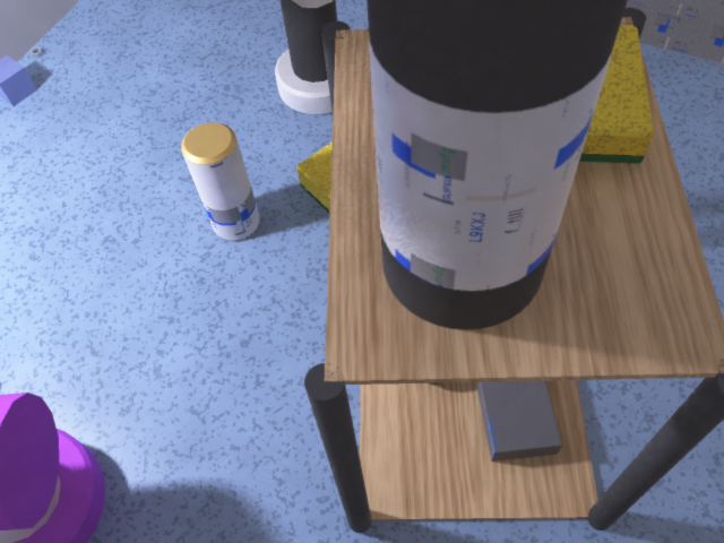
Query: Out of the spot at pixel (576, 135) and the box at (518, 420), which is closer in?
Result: The spot at pixel (576, 135).
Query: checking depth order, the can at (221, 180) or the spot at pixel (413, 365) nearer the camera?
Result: The spot at pixel (413, 365).
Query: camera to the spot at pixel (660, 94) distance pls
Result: 85.1 cm.
